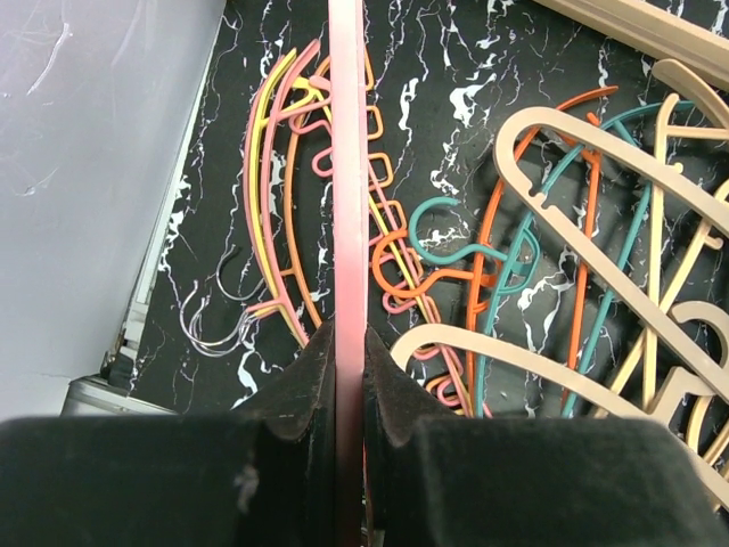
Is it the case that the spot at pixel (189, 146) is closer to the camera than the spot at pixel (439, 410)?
no
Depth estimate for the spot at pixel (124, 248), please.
Somewhere near 44.9 centimetres.
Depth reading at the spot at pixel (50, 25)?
Roughly 30.3 centimetres from the viewpoint.
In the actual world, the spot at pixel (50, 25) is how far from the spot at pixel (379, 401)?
Best guess: 36.5 centimetres.
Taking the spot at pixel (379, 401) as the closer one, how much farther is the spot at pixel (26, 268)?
Estimated 26.4 centimetres.
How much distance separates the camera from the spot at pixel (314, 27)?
That's 44.3 centimetres.
